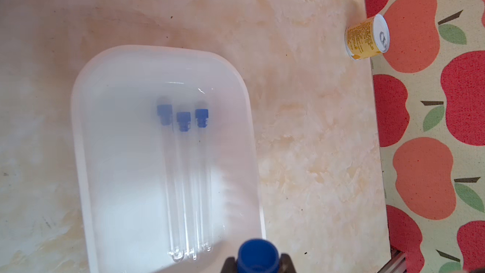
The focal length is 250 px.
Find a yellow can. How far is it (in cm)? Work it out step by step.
Location: (368, 35)
Edges: (360, 23), (375, 55)
Size in pixels = √((375 − 360)² + (55 − 23)²) = 35 px
Real size ≈ 7.1 cm
Distance from the camera = focal length × real size ÷ size in pixels = 250 × 7.1 ÷ 35 = 50.7 cm
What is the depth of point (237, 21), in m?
0.359
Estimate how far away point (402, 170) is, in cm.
65.4
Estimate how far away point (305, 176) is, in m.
0.430
